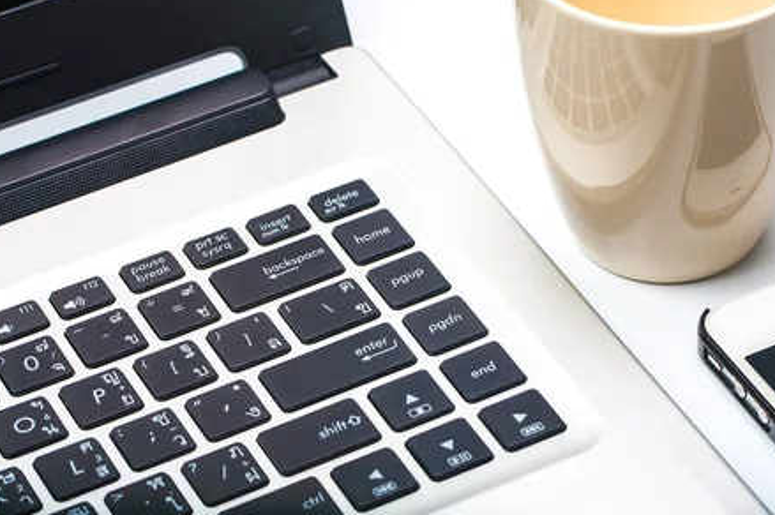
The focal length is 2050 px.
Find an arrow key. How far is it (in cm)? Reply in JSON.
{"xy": [449, 450], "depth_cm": 51.0}
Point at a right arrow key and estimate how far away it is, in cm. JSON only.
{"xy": [521, 420], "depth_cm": 51.6}
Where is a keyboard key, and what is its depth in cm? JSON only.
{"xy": [338, 367], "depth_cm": 52.6}
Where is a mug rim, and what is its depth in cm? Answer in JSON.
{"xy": [677, 30], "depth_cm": 49.3}
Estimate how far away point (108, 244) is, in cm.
57.1
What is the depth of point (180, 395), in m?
0.524
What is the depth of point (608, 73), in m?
0.507
